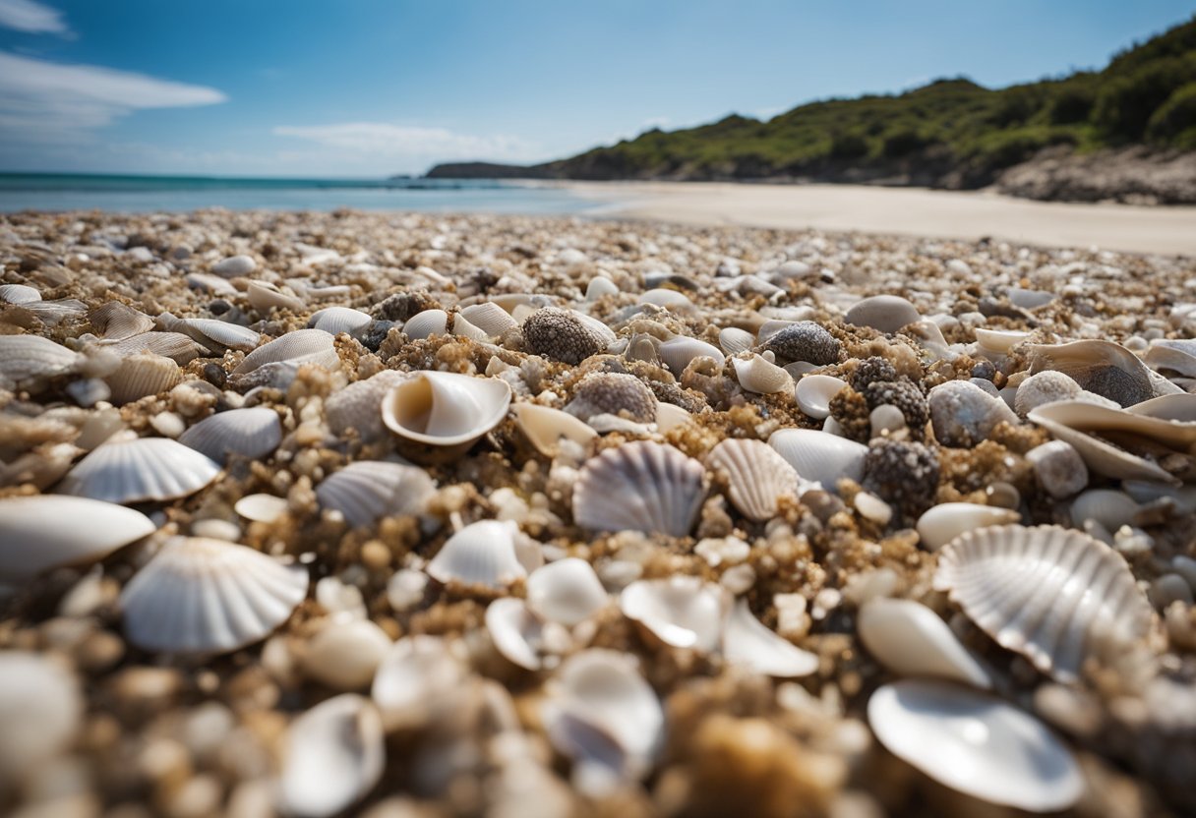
The length of the seashell at (1045,592) is about 4 cm.
The seashell at (1045,592) appears at a camera distance of 14 cm.
